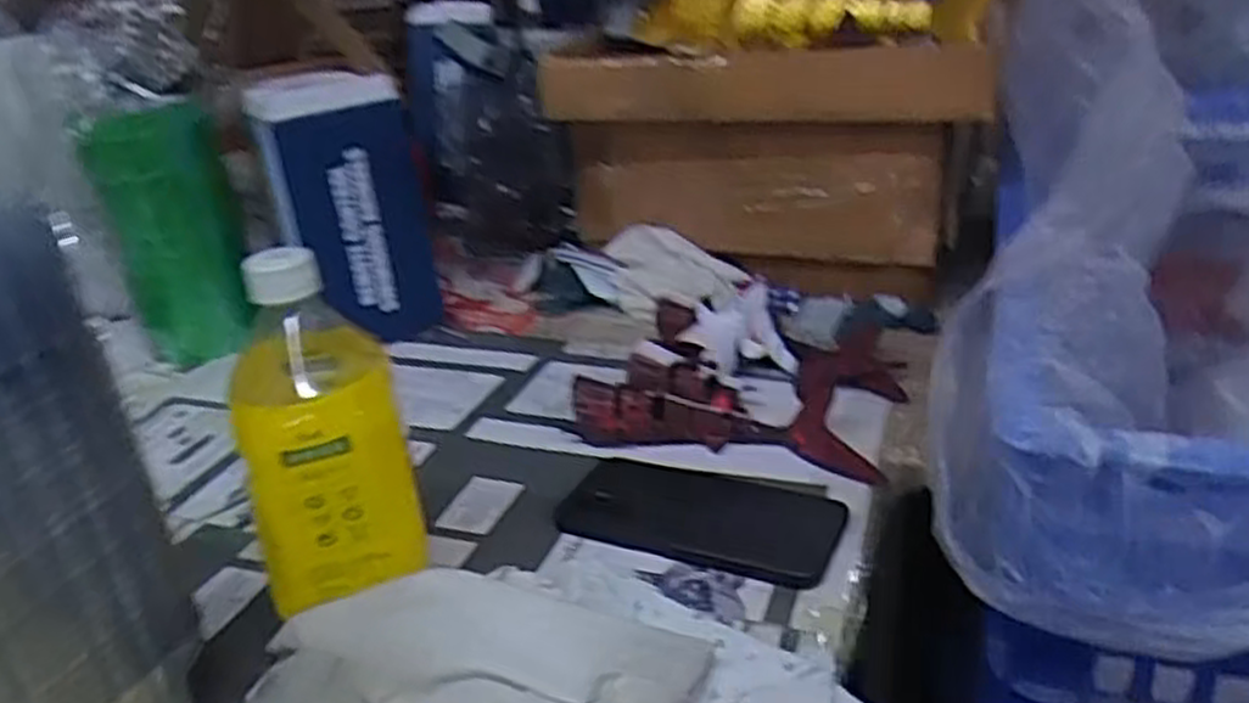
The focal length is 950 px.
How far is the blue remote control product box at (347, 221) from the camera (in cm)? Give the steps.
Edges: (313, 72), (390, 341)
Real size across the view ≈ 24.0 cm
Size in the image = √((390 - 313)² + (341 - 72)²) = 280 px
Distance from the camera = focal length · real size / size in the image = 950 · 24.0 / 280 = 81.4 cm
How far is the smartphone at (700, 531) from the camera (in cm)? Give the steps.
Edges: (572, 489), (835, 552)
Real size across the view ≈ 16.3 cm
Size in the image = √((835 - 572)² + (552 - 489)²) = 270 px
Distance from the camera = focal length · real size / size in the image = 950 · 16.3 / 270 = 57.4 cm
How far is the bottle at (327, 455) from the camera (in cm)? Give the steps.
Edges: (276, 247), (356, 592)
Real size across the view ≈ 17.9 cm
Size in the image = √((356 - 276)² + (592 - 247)²) = 354 px
Distance from the camera = focal length · real size / size in the image = 950 · 17.9 / 354 = 48.0 cm
